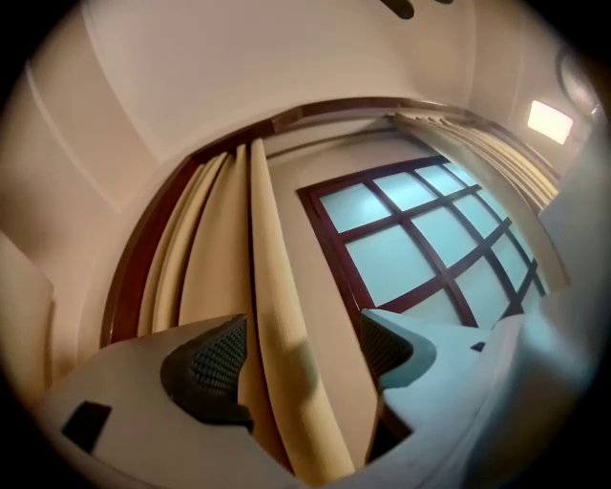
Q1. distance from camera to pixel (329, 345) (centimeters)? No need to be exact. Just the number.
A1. 30

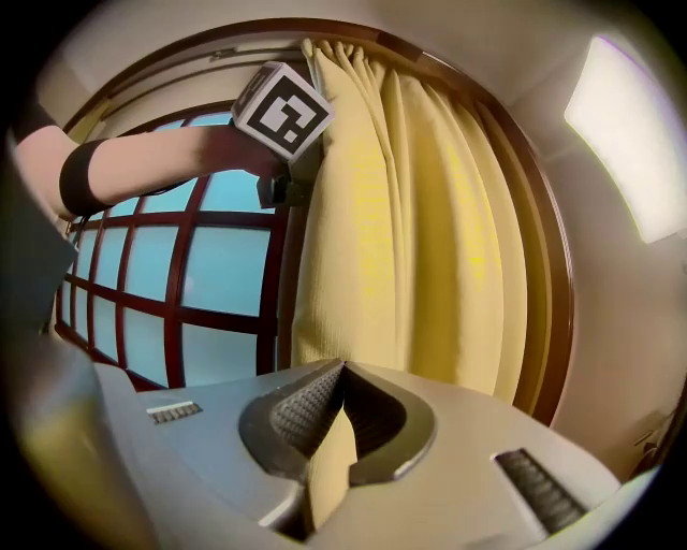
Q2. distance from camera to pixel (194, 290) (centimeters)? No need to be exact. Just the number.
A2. 32

